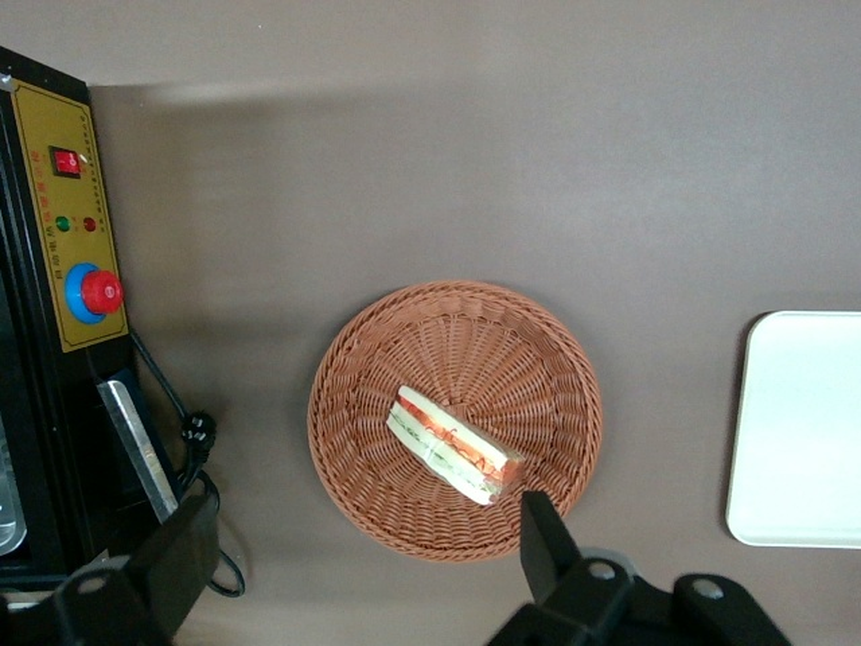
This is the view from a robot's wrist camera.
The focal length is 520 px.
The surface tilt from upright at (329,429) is 27°.
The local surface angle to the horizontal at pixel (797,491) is 1°.
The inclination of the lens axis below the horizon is 80°.
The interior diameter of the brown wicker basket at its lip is 273 mm.
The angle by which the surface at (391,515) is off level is 59°.
